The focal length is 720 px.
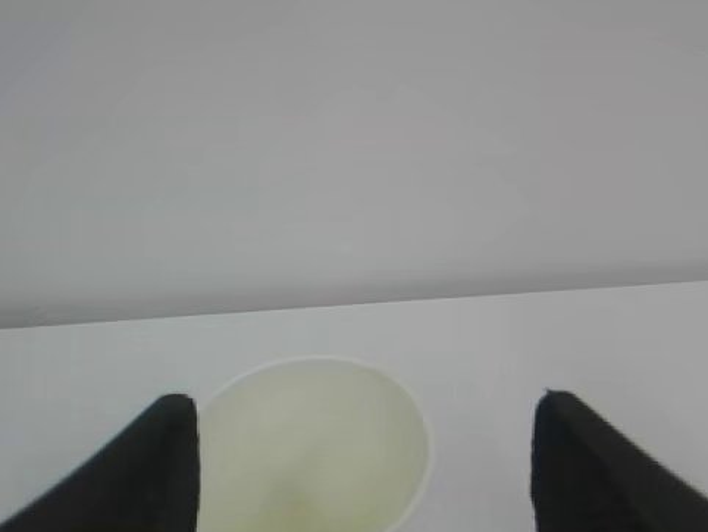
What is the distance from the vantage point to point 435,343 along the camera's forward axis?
1.645 ft

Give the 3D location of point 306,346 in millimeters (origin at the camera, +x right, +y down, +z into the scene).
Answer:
(-33, 56, 503)

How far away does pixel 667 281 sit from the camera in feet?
1.935

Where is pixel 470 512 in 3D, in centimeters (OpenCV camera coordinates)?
(6.1, 12.9, 38.1)

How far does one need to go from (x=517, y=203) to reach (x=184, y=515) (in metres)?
0.457

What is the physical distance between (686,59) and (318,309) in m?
0.304

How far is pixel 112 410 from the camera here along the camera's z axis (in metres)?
0.453

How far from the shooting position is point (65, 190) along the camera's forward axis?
489mm

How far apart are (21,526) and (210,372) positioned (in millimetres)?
414

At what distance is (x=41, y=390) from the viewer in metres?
0.469

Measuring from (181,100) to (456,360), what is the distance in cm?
24.7

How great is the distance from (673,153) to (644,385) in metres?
0.172

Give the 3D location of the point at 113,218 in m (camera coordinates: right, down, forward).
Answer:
(-0.168, -0.033, 0.505)

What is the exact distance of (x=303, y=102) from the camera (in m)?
0.465

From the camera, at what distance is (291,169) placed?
1.622 ft

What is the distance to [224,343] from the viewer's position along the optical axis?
509 millimetres

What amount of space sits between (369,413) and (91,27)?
11.12 inches

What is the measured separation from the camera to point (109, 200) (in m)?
0.497
